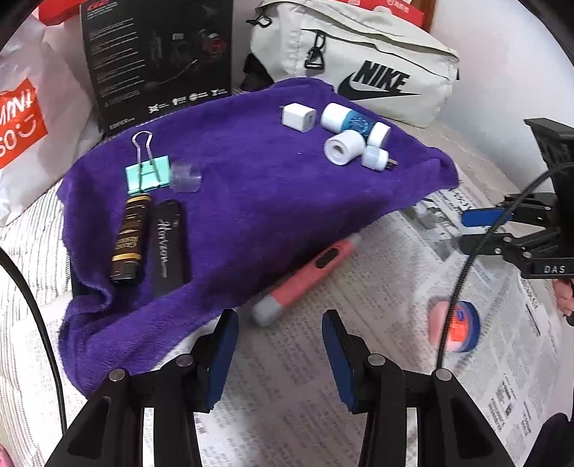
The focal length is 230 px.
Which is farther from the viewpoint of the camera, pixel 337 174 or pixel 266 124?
pixel 266 124

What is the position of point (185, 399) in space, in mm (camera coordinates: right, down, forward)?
(-31, 50, 53)

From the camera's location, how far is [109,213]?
0.526 feet

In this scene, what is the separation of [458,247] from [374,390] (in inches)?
7.25

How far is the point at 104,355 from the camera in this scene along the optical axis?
74 mm

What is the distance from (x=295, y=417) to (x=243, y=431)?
2.9cm

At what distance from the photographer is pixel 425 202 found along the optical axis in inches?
8.36

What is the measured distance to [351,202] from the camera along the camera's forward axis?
0.460 feet

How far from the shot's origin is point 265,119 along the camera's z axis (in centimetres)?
26.6

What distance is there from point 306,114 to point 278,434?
0.283 meters

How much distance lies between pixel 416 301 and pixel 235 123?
0.844ft

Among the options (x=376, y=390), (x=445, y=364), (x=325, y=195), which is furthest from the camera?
(x=325, y=195)

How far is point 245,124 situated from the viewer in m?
0.255

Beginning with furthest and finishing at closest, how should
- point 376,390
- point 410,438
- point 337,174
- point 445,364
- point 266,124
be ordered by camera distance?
point 266,124
point 337,174
point 445,364
point 410,438
point 376,390

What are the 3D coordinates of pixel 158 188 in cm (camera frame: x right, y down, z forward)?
(-11.2, -4.2, 18.1)

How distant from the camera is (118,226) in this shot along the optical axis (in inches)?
6.03

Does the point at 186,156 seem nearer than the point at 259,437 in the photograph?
No

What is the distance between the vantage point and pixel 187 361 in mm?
69

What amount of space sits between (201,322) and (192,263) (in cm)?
4.3

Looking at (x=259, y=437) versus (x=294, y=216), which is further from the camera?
(x=294, y=216)

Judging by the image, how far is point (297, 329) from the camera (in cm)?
12.7

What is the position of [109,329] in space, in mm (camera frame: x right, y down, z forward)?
(-83, 42, 78)

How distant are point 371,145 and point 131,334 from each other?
26.2cm
